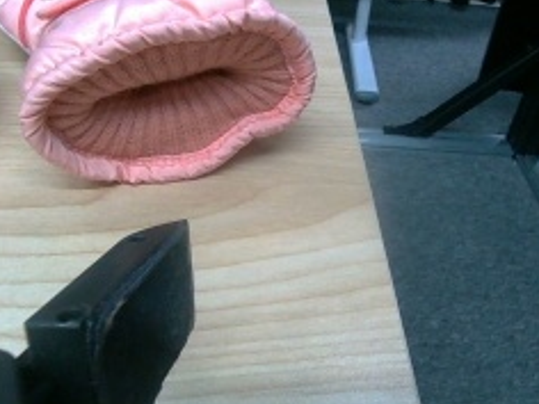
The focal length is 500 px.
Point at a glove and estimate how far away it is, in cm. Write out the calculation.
Position in the image: (170, 76)
Edge pixels: (26, 68), (314, 68)
Apparent size = 314 - 26 = 288 px
Real size: about 9.1 cm
Depth = focal length * real size / apparent size = 500 * 9.1 / 288 = 15.8 cm
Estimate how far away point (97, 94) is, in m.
0.152
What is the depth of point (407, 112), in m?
1.418
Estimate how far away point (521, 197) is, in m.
1.200
